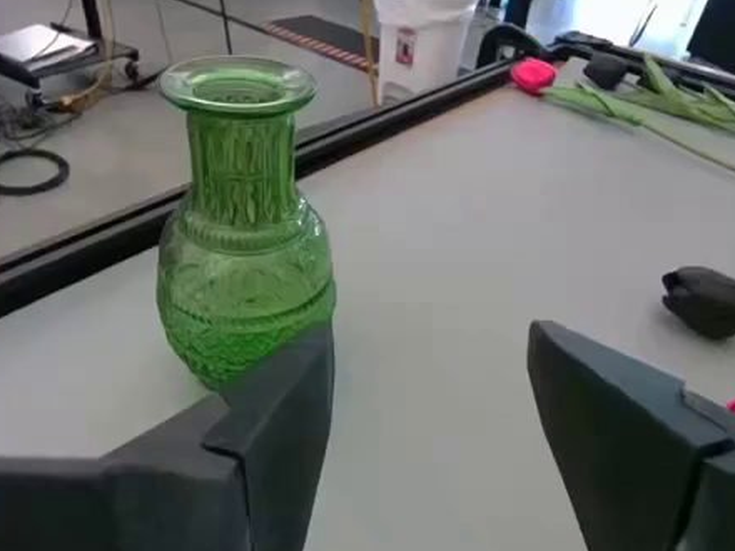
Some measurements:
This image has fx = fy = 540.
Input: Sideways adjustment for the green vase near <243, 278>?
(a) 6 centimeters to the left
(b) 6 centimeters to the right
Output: a
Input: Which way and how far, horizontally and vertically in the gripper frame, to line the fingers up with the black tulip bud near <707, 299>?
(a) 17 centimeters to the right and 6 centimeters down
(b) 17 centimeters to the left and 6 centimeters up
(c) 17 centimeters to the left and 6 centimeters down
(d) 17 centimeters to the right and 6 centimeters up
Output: a
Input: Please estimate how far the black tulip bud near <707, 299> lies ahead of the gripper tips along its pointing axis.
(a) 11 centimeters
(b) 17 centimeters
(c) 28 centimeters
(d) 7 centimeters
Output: b
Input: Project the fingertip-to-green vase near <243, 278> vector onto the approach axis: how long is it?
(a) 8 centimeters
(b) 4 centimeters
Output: a
